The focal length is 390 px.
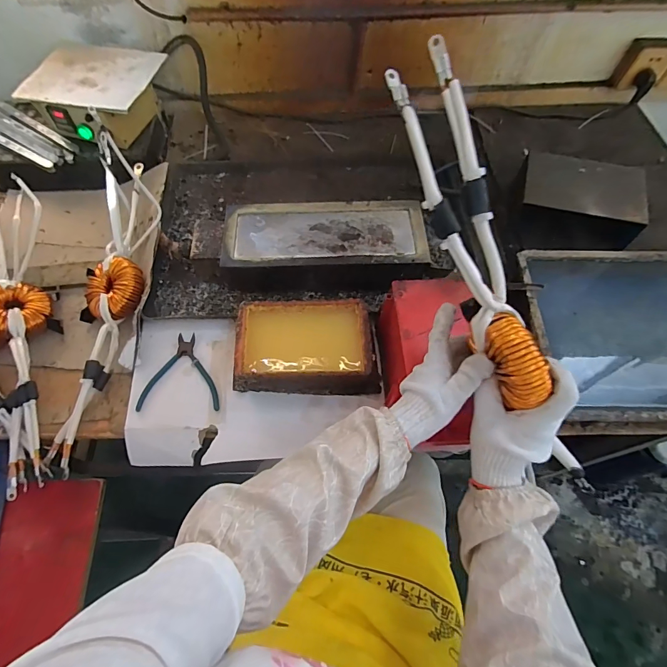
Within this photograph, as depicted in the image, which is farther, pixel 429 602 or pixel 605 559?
pixel 605 559

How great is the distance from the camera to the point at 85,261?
75.9 cm

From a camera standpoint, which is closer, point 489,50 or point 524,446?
point 524,446

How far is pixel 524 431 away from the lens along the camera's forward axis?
0.401 meters

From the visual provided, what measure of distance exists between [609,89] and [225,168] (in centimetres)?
93.7

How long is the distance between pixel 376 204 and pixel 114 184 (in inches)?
18.73

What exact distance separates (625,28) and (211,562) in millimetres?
1279

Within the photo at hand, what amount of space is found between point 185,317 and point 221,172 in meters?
0.381

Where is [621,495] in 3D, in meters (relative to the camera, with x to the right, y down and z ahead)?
(0.934, 0.532, 1.326)

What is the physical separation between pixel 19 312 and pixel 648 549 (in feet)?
5.821

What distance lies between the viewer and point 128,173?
28.46 inches

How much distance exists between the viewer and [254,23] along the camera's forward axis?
2.825 feet

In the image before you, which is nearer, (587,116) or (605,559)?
(587,116)

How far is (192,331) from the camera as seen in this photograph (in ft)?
2.146

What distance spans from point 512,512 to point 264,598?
246 mm

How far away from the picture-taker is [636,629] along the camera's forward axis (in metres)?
1.144

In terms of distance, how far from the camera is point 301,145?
91.9 cm

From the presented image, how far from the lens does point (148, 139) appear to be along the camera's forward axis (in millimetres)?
855

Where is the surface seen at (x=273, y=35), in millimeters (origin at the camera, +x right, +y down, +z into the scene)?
(-138, -655, 880)

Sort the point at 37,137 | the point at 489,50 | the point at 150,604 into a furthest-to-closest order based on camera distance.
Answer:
1. the point at 489,50
2. the point at 37,137
3. the point at 150,604

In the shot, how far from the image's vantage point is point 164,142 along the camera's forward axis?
36.47 inches

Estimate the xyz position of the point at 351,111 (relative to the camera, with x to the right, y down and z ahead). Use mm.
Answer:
(40, -556, 1007)

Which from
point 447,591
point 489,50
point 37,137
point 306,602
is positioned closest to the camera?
point 306,602
